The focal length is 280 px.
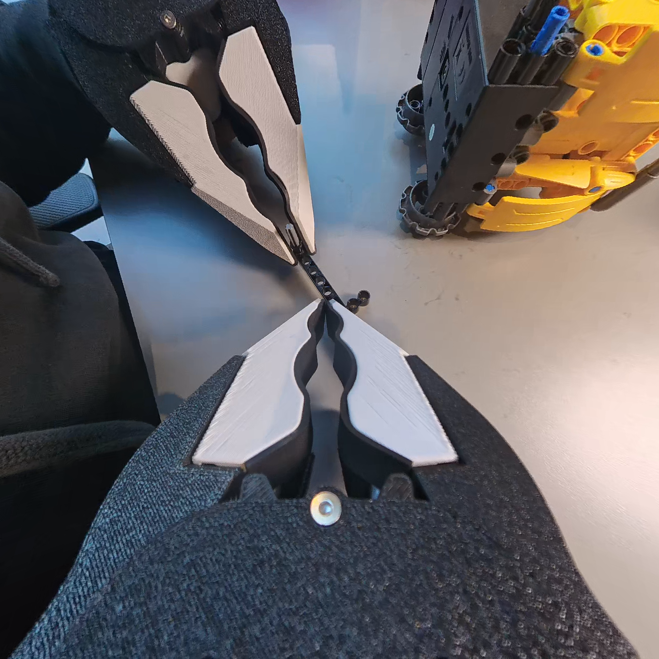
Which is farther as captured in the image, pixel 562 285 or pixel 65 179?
pixel 65 179

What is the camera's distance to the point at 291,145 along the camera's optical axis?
142 mm

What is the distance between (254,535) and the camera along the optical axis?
48 mm

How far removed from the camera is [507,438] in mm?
143

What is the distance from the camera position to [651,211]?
0.178 m

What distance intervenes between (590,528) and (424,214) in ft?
0.600

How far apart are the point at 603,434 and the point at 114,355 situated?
0.869 ft

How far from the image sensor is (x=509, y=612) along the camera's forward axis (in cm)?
4.0

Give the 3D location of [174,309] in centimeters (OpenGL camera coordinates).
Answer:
(-10.0, 1.3, -17.9)

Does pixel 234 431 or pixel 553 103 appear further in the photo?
pixel 553 103

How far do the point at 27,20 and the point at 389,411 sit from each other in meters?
0.279

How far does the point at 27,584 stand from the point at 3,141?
26.7cm

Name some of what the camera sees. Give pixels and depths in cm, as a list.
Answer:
- table (499, 338): 16.0 cm
- black holed beam (318, 280): 16.4 cm

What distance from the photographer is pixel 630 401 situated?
0.474ft

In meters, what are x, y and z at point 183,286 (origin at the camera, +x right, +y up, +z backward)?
(-0.098, 0.028, -0.184)

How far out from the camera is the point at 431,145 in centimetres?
14.4

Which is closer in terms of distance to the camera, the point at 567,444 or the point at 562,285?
the point at 567,444

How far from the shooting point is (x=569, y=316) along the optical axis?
16.1cm
